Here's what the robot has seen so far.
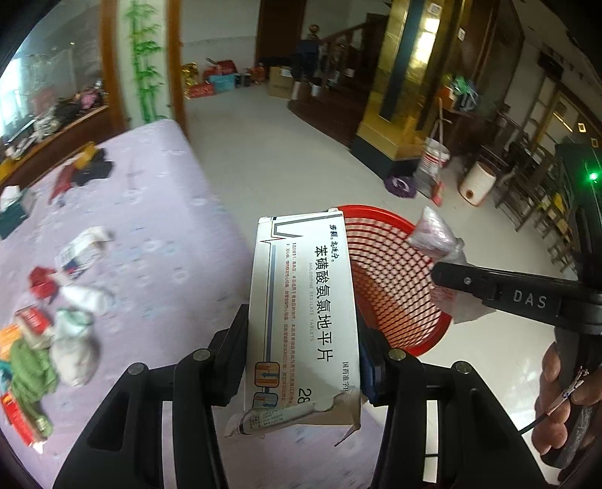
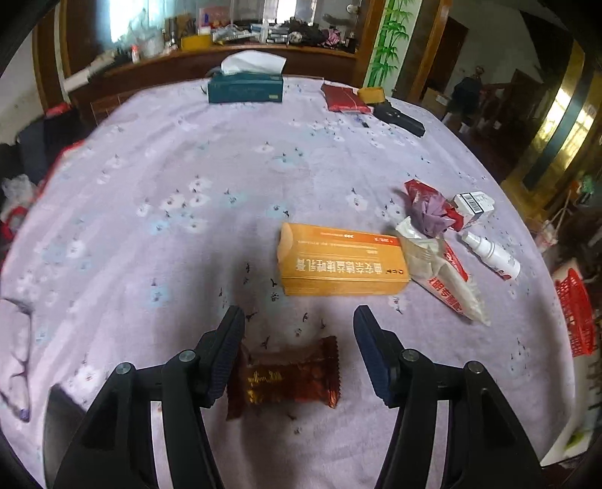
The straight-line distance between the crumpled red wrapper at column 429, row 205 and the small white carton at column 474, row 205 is 9.2 cm.
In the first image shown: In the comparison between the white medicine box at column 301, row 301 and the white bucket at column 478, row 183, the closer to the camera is the white medicine box.
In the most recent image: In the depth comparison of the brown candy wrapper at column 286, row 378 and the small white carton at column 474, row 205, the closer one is the brown candy wrapper.
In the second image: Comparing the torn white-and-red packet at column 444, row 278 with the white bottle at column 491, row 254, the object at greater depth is the white bottle.
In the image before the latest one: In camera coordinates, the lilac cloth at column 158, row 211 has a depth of 30.1 cm.
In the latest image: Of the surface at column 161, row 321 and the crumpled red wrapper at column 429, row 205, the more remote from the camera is the crumpled red wrapper at column 429, row 205.
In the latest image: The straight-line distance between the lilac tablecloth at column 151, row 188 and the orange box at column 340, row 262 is 22.1 cm.
